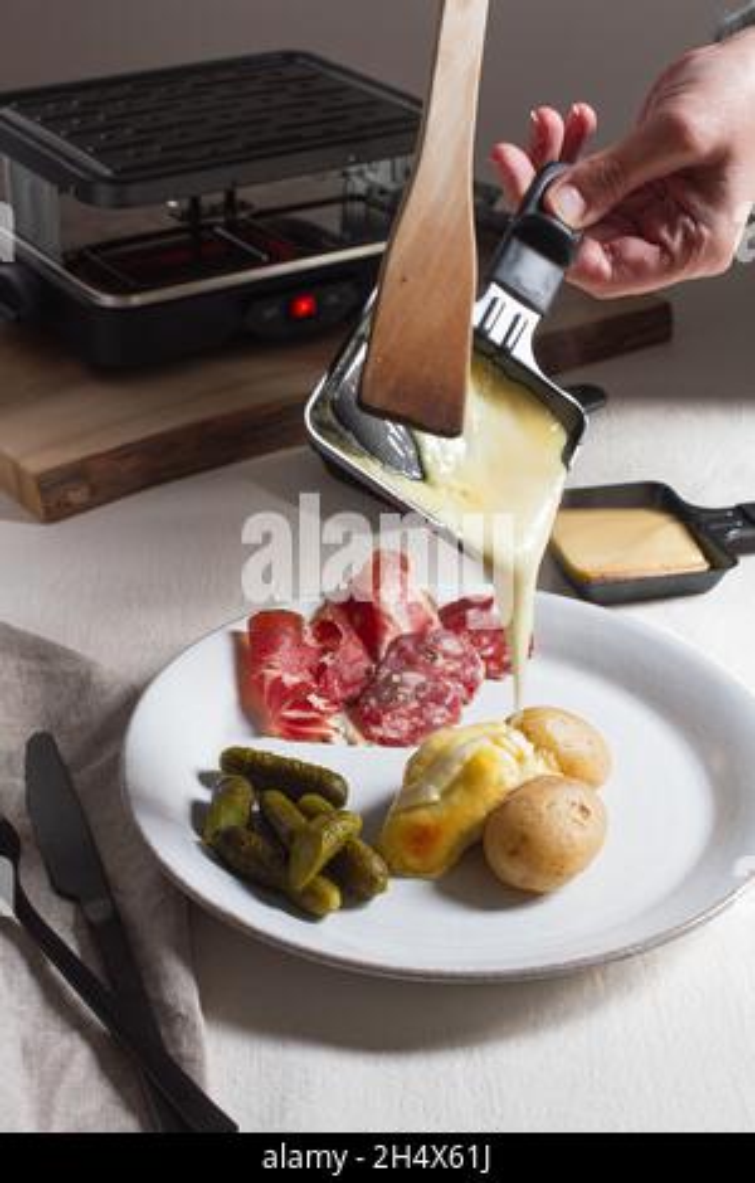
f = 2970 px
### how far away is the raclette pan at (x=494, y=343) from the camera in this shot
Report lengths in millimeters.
1124 mm

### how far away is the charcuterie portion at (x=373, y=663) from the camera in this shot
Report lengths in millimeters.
1190 mm

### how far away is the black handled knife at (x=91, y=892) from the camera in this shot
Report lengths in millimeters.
1050 mm

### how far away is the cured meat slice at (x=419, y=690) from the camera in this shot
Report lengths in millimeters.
1164 mm

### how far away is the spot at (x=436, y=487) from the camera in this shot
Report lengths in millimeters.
1089 mm

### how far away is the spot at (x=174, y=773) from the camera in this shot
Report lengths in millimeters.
1109 mm

